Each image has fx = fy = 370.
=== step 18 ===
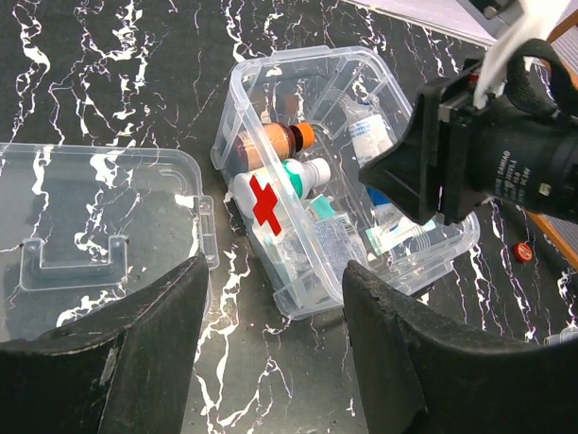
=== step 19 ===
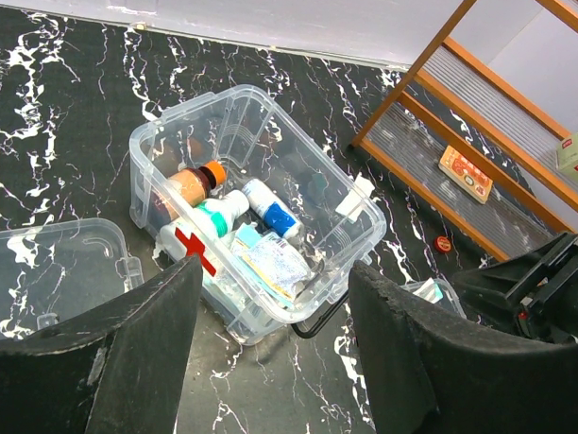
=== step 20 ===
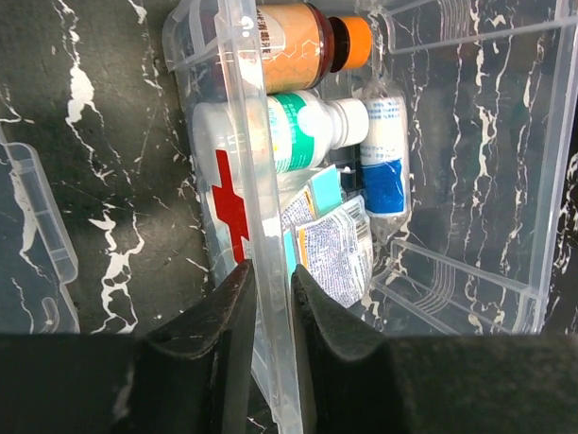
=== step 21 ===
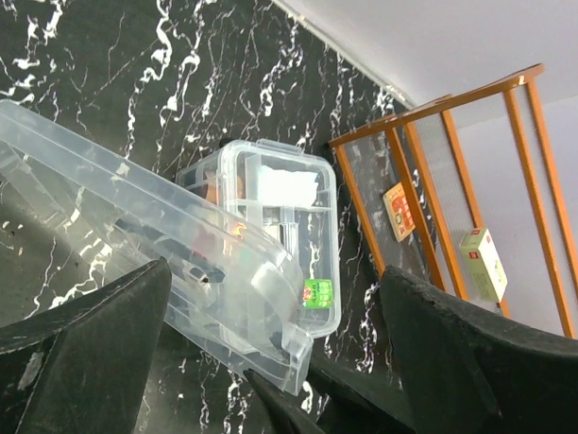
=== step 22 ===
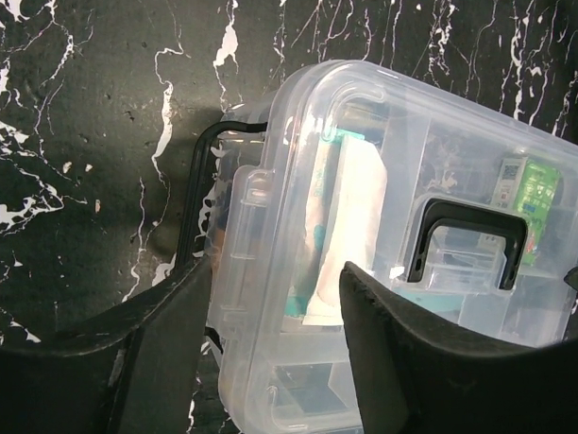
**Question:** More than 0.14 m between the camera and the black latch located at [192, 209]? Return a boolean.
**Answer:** true

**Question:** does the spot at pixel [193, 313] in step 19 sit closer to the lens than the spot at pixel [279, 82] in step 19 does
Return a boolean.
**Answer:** true

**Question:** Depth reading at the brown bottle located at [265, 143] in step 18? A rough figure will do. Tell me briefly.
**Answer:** The camera is 0.28 m from the brown bottle located at [265, 143] in step 18.

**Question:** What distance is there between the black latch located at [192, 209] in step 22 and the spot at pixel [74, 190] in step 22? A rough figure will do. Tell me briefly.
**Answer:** 0.07 m

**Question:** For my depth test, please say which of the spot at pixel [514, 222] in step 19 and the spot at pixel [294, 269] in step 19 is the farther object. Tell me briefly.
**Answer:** Looks like the spot at pixel [514, 222] in step 19.

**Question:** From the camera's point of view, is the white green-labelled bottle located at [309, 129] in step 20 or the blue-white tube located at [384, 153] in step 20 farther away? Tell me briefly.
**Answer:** The blue-white tube is the more distant one.

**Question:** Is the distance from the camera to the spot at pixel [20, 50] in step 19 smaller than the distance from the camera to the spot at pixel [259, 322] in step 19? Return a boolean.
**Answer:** false

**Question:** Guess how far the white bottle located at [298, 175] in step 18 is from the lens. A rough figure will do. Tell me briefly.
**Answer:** Somewhere near 0.37 m.

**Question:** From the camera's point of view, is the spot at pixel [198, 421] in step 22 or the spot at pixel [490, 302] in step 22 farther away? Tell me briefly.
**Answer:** The spot at pixel [198, 421] in step 22 is the farther one.

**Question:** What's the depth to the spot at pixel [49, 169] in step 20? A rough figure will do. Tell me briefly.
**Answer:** Roughly 0.19 m.

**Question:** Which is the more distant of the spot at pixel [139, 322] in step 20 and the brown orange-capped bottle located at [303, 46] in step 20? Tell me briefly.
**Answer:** I think the spot at pixel [139, 322] in step 20.

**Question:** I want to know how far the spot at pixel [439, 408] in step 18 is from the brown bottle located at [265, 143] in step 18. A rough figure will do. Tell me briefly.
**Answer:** Approximately 0.24 m.

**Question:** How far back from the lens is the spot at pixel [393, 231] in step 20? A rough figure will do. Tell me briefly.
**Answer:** Depth: 0.29 m.

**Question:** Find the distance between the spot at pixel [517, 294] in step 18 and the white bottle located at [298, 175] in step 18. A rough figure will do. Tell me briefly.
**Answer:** Estimated: 0.34 m.

